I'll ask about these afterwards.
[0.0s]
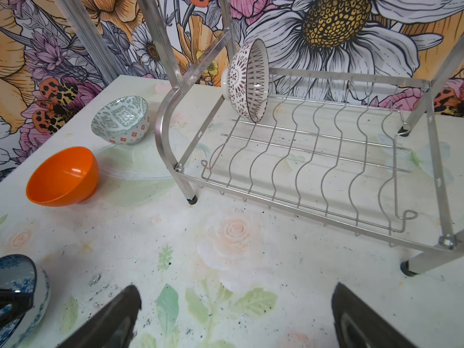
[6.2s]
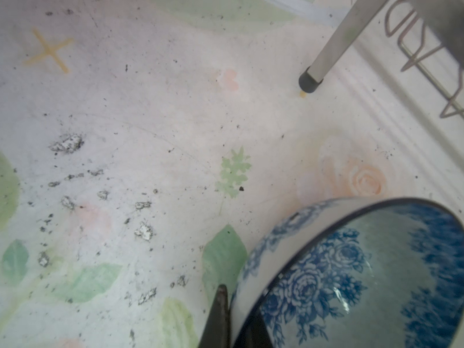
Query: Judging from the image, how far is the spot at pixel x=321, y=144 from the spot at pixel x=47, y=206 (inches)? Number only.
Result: 7.5
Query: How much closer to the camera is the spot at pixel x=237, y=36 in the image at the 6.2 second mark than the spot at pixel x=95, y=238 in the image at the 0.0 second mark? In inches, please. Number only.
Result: 6.4
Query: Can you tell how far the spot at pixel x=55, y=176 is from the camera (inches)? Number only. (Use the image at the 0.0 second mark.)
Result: 14.4
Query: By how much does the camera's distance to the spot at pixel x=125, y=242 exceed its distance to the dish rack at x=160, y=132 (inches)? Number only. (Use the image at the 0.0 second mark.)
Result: 2.9
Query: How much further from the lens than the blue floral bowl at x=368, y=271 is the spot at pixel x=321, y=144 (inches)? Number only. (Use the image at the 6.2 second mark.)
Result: 1.7
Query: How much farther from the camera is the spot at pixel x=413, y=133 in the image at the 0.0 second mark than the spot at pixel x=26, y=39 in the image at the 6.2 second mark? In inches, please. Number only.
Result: 8.3
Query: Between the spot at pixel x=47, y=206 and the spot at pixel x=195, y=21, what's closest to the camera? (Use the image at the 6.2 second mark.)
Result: spot at pixel x=47, y=206
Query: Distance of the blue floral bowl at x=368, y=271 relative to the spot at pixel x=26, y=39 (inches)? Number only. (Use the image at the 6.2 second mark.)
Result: 10.0
